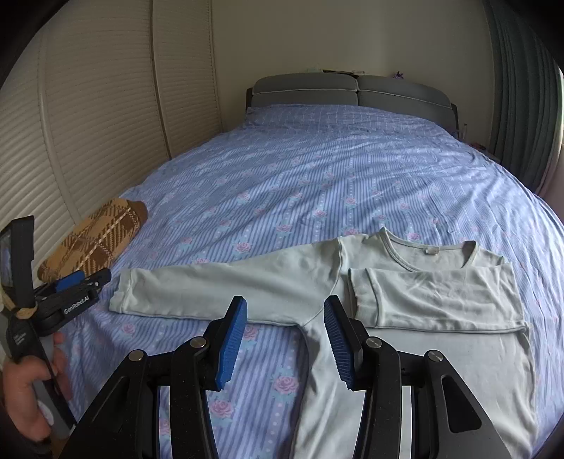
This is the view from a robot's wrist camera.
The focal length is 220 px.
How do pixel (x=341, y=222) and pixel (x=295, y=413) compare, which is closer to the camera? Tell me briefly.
Looking at pixel (x=341, y=222) and pixel (x=295, y=413), what sits nearer the lens is pixel (x=295, y=413).

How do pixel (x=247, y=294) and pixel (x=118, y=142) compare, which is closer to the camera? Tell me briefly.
Looking at pixel (x=247, y=294) and pixel (x=118, y=142), what sits nearer the lens is pixel (x=247, y=294).

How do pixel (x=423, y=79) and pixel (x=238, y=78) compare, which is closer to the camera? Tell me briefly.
Looking at pixel (x=423, y=79) and pixel (x=238, y=78), what sits nearer the lens is pixel (x=423, y=79).

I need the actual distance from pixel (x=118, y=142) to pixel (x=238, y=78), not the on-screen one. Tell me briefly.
The distance separating pixel (x=118, y=142) and pixel (x=238, y=78) is roughly 1.42 m.

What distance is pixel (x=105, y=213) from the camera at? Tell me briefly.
Measured from the camera, pixel (x=105, y=213) is 0.32 m away.

